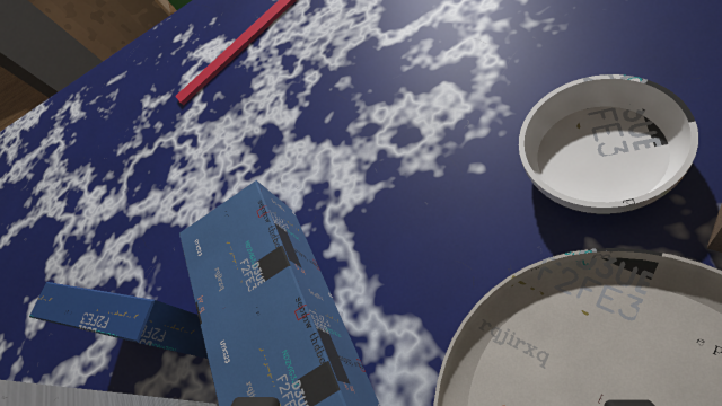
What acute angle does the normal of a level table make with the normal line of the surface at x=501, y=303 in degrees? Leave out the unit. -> 30
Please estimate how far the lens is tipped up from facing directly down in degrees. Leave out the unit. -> 36
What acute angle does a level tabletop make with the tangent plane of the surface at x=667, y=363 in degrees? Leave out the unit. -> 0
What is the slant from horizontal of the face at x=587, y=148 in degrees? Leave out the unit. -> 0
